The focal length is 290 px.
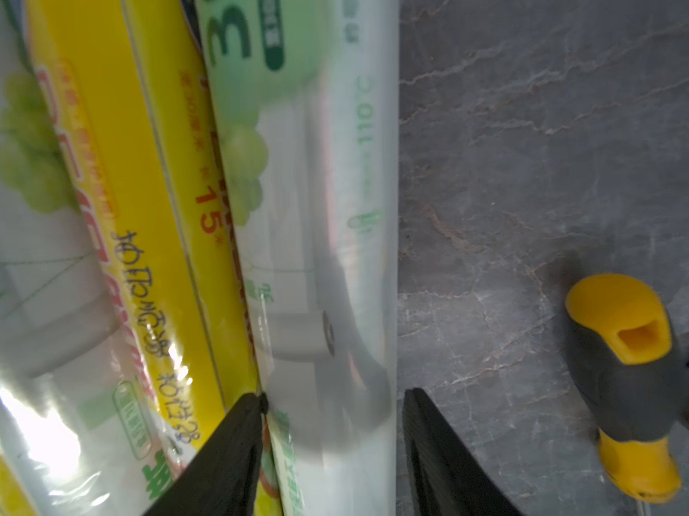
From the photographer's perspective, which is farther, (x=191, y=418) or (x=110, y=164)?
(x=191, y=418)

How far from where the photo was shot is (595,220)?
119 millimetres

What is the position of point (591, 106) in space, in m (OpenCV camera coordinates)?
(0.087, -0.050, 0.105)

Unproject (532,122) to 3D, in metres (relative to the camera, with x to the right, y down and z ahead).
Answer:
(0.067, -0.046, 0.106)

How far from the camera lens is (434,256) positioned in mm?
122

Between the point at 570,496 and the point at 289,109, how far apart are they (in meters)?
0.23

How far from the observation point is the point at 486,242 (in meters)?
0.12

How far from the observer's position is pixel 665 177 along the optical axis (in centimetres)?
11.5

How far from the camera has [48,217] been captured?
76mm

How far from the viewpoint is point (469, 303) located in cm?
12.9

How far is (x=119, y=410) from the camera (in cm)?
9.6

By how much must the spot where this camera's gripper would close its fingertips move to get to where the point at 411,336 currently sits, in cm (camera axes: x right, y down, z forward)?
(3.4, -1.6, 3.7)

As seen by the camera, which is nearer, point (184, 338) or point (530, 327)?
point (184, 338)

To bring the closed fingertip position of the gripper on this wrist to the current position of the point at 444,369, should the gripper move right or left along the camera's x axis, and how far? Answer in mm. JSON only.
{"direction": "right", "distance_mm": 51}

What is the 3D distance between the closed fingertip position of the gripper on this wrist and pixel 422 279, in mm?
61

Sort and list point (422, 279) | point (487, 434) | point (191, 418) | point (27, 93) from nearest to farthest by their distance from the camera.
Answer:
point (27, 93) → point (191, 418) → point (422, 279) → point (487, 434)

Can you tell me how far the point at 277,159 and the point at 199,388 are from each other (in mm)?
74

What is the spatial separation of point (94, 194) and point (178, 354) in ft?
0.16

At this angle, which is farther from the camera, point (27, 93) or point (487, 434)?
point (487, 434)

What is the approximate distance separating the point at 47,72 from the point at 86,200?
2.8 centimetres

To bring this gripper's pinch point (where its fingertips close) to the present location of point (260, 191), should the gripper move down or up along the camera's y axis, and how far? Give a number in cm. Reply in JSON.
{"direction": "up", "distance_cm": 6.3}

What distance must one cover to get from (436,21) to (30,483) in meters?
0.19

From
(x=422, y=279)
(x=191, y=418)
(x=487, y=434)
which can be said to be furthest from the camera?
(x=487, y=434)

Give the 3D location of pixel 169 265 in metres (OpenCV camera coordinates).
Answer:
(-0.050, 0.002, 0.080)

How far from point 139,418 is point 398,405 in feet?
0.36

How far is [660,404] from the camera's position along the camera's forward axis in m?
0.11

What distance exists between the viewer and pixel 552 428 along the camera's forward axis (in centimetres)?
15.4
